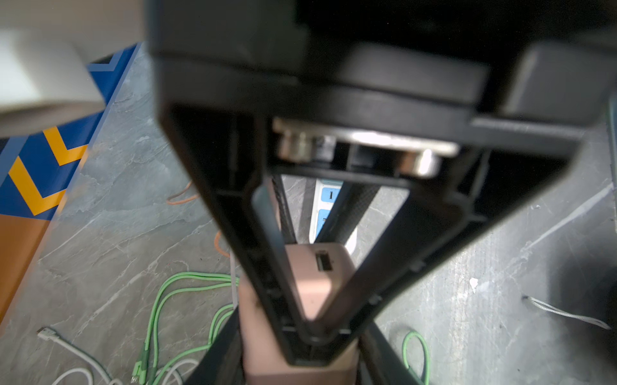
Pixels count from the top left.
**Question:** which direction should the robot hand go, and how much, to face the USB port @ (323,261) straight on
Measure in centimetres. Format: JSON Count right and down as positive.
**Answer:** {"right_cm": 0.8, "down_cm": -3.2}

**Question:** whats the distance gripper tips -> the pink plug @ (317,293)
Measure in centimetres. Format: JSON
**Answer:** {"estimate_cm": 3.2}

